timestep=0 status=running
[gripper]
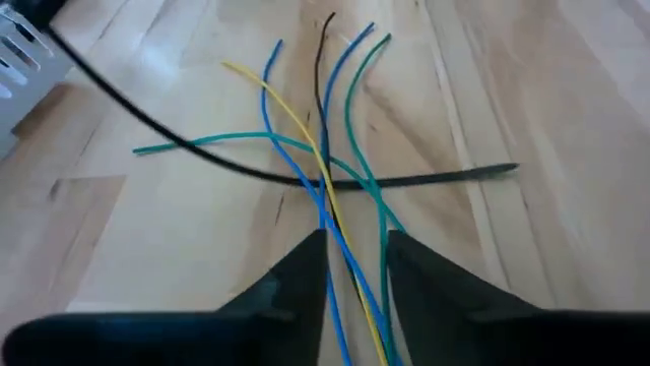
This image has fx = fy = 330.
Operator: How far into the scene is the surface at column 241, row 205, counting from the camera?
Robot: 175 millimetres.
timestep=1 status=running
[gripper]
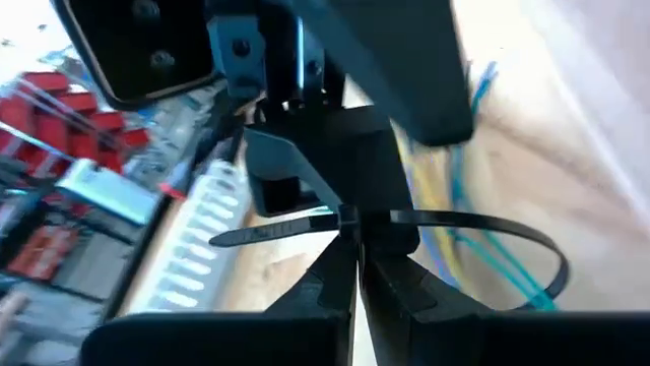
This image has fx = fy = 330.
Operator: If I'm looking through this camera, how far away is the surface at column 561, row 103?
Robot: 187 millimetres.
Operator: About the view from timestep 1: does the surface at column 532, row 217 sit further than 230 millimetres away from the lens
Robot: No.
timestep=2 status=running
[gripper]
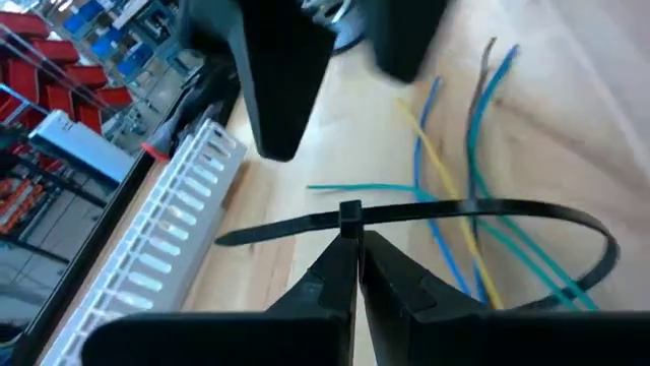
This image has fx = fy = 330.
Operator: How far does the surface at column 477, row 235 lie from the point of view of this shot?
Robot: 166 millimetres.
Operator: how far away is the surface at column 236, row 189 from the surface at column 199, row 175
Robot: 42 millimetres.
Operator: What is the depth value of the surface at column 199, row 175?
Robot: 291 millimetres.
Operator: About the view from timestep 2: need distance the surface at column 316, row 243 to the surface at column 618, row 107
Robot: 182 millimetres.
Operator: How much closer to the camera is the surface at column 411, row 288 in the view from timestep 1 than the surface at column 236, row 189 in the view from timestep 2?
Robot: 256 millimetres.
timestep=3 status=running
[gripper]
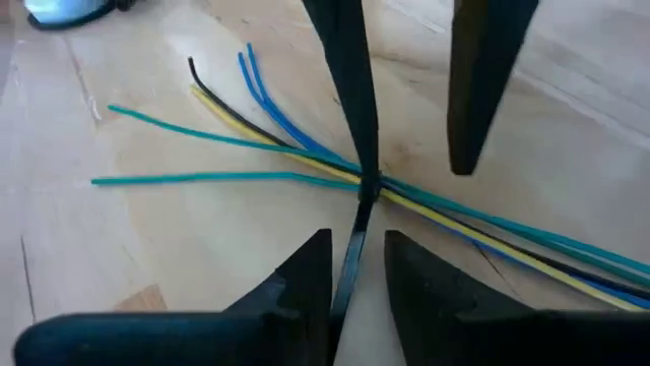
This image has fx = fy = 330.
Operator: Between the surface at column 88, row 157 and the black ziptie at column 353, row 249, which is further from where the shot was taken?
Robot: The surface at column 88, row 157.
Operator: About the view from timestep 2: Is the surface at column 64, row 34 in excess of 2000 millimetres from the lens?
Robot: Yes.
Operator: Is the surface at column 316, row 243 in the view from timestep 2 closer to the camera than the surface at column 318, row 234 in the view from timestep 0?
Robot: No.
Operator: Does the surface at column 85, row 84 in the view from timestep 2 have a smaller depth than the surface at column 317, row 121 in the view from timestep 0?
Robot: No.
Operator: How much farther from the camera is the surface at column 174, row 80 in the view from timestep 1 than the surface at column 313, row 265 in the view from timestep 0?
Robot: 56 millimetres.
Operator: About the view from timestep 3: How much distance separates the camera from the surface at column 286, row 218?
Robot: 130 millimetres.
